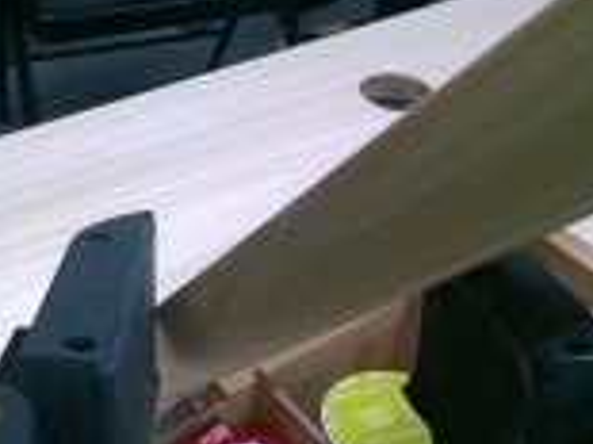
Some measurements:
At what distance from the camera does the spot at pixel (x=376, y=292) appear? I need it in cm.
Its depth is about 8.0 cm.

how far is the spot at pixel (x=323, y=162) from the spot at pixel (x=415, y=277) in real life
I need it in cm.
It's about 42.4 cm.

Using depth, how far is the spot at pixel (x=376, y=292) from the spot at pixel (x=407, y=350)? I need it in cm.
That's roughly 23.5 cm.

